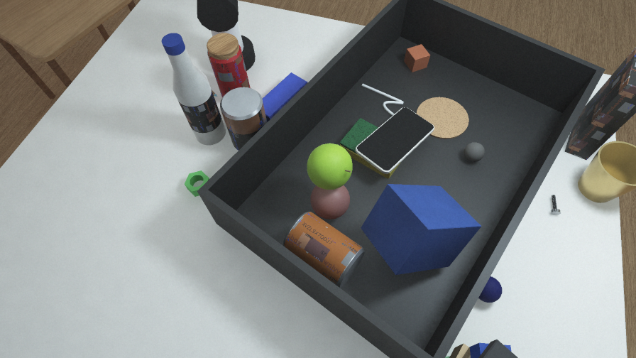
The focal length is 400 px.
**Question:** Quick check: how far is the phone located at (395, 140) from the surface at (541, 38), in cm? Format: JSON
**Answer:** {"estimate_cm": 176.3}

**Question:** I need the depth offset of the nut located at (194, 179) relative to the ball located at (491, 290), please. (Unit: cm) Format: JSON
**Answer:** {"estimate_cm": 13.8}

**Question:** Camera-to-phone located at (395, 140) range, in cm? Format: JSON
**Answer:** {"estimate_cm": 72.5}

